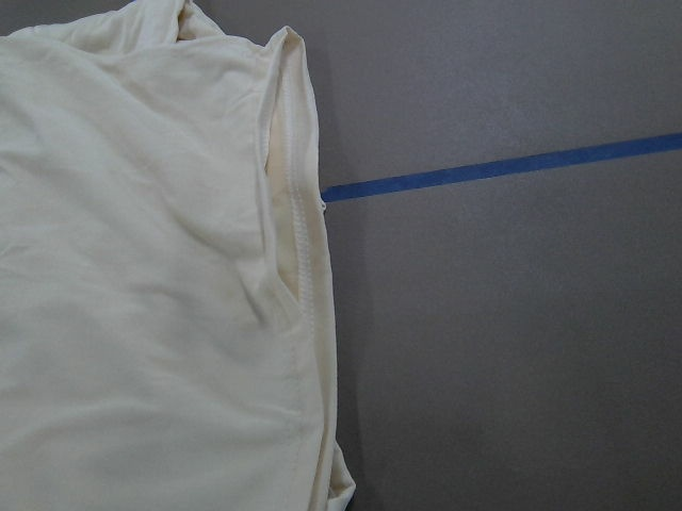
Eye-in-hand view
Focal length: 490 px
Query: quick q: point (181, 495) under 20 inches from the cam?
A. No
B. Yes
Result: B. Yes
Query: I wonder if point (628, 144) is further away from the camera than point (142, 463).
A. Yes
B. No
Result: A. Yes
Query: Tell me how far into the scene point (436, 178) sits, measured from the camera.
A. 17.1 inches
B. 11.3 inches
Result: B. 11.3 inches
